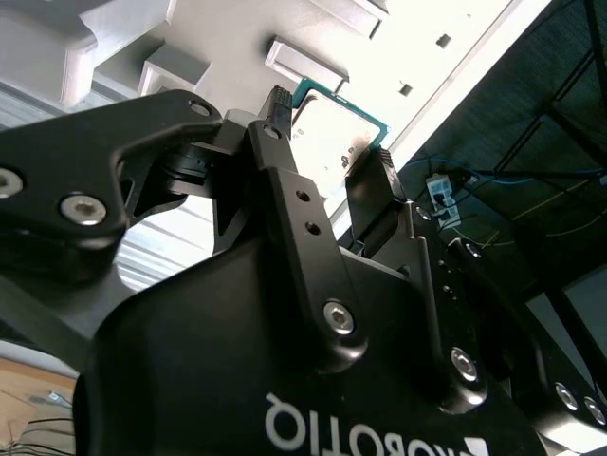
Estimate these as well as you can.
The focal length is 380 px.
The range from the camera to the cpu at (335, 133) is 15.7 cm.
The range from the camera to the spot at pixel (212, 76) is 27.0 cm.
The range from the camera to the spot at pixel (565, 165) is 121.7 cm.
